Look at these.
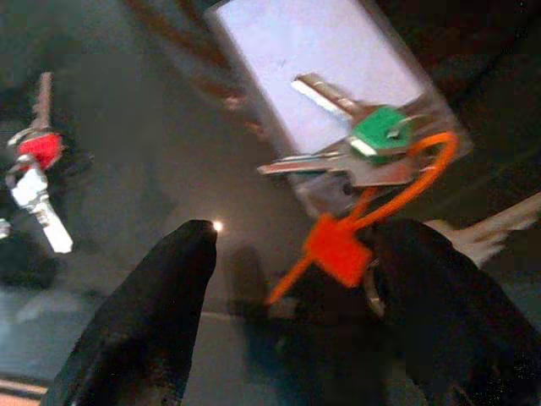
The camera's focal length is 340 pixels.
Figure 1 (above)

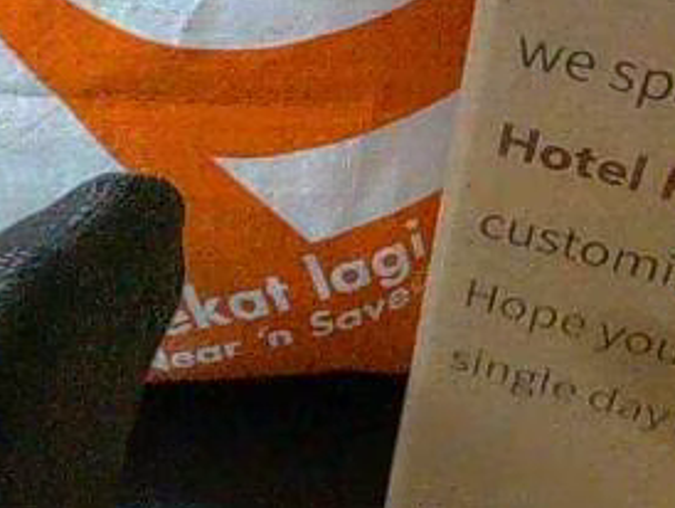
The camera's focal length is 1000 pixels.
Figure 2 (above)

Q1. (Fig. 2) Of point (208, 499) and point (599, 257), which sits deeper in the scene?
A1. point (208, 499)

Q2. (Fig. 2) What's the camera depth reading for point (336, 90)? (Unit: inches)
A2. 10.0 inches

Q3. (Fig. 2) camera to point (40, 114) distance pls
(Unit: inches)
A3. 10.0 inches

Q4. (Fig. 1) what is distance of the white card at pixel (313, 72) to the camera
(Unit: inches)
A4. 5.1 inches

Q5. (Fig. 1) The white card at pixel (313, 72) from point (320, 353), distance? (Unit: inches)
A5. 3.9 inches

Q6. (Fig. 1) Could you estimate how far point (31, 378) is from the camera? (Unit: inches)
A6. 4.8 inches

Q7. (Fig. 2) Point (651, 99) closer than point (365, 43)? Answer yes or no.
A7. yes

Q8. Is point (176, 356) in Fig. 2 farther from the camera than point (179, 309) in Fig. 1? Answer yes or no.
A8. yes

